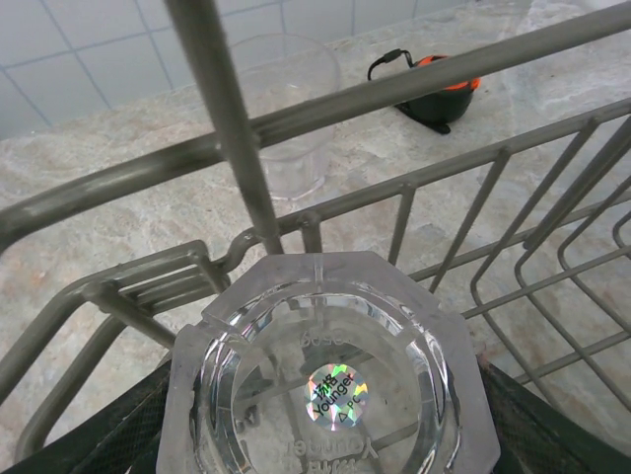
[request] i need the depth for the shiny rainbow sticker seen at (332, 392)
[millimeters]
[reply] about 93 mm
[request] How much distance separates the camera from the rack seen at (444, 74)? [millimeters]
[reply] about 61 mm
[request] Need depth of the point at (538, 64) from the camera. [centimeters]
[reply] about 36.6 cm
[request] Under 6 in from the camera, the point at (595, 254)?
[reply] no
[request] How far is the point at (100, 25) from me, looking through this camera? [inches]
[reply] about 13.9 in
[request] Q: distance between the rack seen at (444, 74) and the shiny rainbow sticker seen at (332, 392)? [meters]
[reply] about 0.073 m
